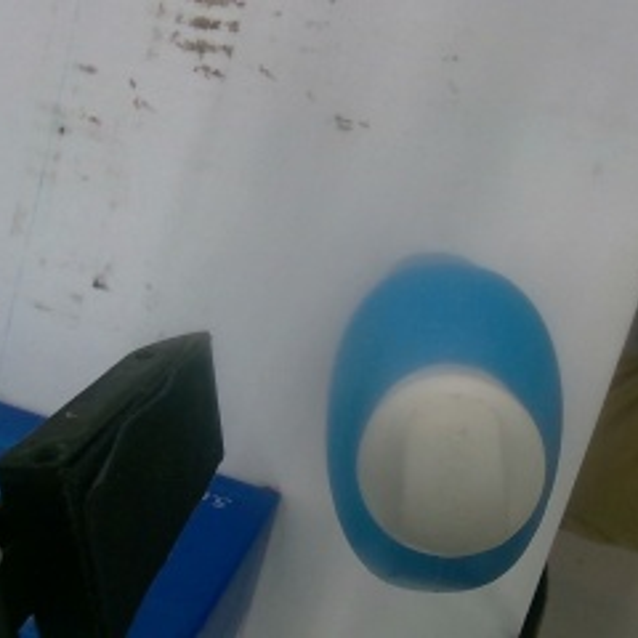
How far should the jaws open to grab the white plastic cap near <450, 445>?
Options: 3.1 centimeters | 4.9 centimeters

3.1 centimeters

